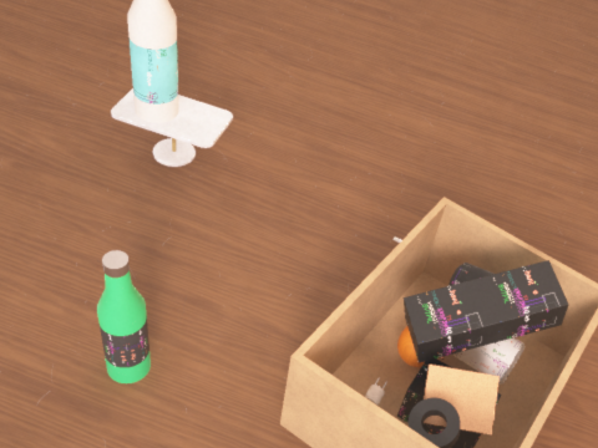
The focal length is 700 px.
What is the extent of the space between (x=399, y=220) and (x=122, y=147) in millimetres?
541

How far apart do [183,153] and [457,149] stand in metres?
0.569

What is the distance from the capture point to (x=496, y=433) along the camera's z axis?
1010 millimetres

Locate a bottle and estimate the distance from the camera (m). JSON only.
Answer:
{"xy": [153, 44], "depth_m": 1.176}

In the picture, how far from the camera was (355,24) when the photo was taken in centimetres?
180.7

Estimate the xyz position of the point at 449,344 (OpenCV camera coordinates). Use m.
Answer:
(0.206, 0.165, 0.947)

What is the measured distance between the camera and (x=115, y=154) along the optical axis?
1.360 m

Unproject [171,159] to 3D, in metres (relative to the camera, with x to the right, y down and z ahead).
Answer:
(-0.237, -0.120, 1.355)

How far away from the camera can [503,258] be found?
1091 mm

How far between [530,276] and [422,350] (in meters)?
0.181

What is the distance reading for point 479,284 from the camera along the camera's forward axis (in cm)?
95.7

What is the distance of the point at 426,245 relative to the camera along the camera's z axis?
114.3cm

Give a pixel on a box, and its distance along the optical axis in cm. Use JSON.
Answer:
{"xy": [485, 310], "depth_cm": 93.4}

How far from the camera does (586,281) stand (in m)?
1.015

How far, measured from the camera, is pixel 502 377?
1.031 m
